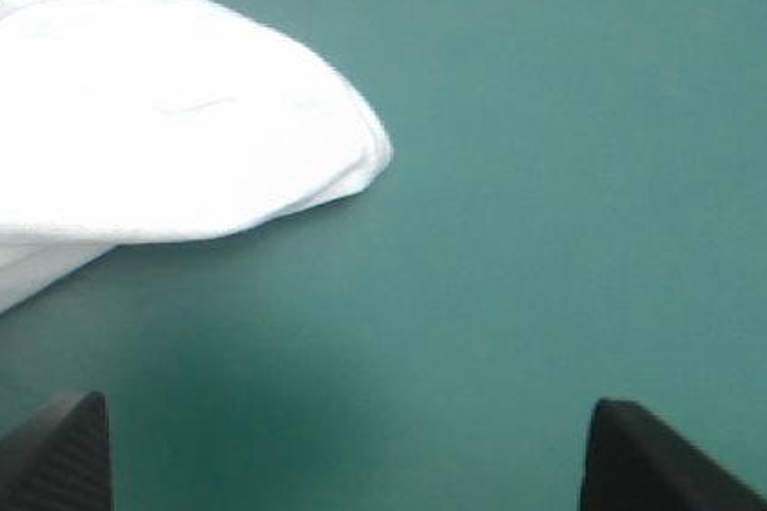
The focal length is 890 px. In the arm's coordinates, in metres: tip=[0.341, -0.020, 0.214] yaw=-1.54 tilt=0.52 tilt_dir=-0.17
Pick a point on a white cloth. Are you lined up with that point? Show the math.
White cloth: at (109, 111)
Spot straight below the gripper: (287, 406)
Error right in the picture: about -0.050 m
Error up in the picture: about 0.075 m
Picture right, in the arm's axes = (cos(yaw), sin(yaw)) = (cos(-1.54), sin(-1.54)) = (0.031, -1.000)
Picture up, in the arm's axes = (-sin(yaw), cos(yaw)) = (1.000, 0.031)
Move = error right * picture right + error up * picture up = -0.050 * (0.031, -1.000) + 0.075 * (1.000, 0.031) = (0.073, 0.052) m
Target = tip + move = (0.341, -0.020) + (0.073, 0.052) = (0.414, 0.032) m
Distance to move = sqrt(0.073^2 + 0.052^2) = 0.090 m
Lined up (within 0.02 m)? 0.090 >= 0.02, so no
